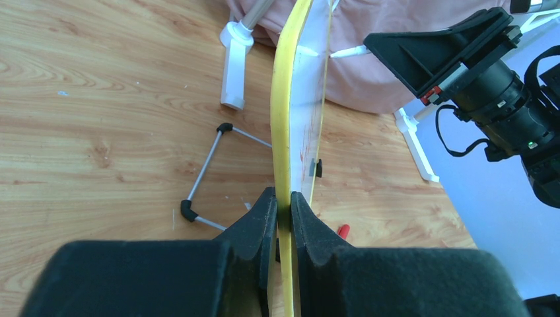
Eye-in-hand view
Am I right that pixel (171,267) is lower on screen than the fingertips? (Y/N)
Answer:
Y
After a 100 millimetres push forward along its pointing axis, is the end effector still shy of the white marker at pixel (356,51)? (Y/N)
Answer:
Y
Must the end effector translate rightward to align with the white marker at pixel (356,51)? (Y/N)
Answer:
Y
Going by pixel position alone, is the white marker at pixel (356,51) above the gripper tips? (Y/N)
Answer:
Y
